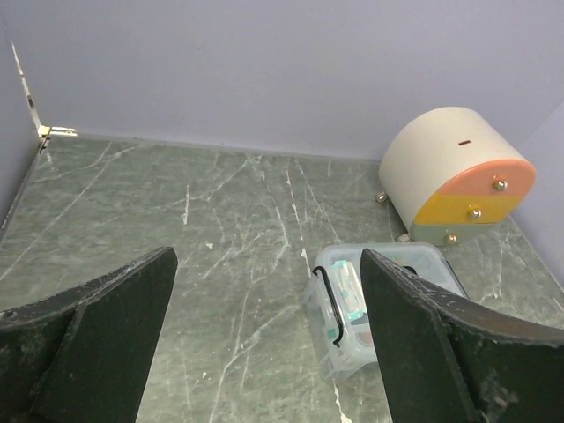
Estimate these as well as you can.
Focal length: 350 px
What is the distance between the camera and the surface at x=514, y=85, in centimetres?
~79.7 cm.
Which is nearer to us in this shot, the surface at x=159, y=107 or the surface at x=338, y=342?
The surface at x=338, y=342.
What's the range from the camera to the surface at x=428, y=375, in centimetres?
~8.2 cm.
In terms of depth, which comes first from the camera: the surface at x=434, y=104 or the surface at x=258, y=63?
The surface at x=258, y=63.
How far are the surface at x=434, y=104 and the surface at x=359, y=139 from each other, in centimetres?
~18.8 cm.
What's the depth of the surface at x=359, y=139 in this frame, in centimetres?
~86.7 cm.
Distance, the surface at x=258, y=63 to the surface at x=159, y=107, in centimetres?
~22.9 cm.
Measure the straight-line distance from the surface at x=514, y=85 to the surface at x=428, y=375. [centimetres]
~94.1 cm.
